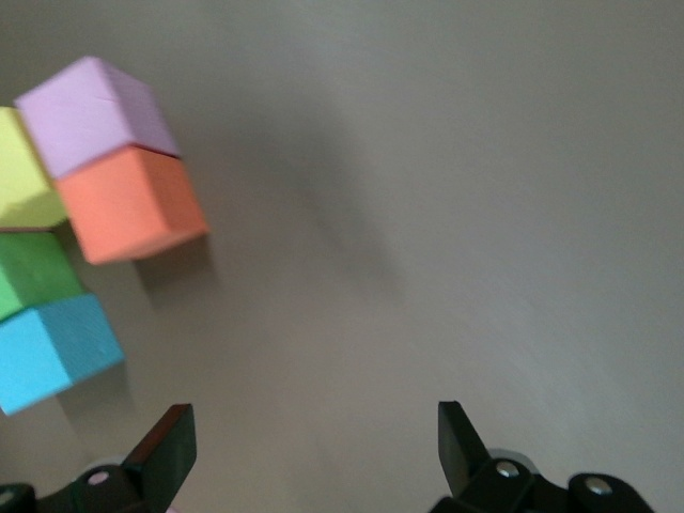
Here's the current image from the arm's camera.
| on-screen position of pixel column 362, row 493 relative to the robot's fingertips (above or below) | Below. |
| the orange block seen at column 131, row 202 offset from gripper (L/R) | Left: 126mm. |
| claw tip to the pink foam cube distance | 240mm. |
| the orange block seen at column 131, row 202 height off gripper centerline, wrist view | Up: 83mm. |
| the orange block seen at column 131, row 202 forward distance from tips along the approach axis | 114mm. |
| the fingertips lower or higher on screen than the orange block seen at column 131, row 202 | Lower. |
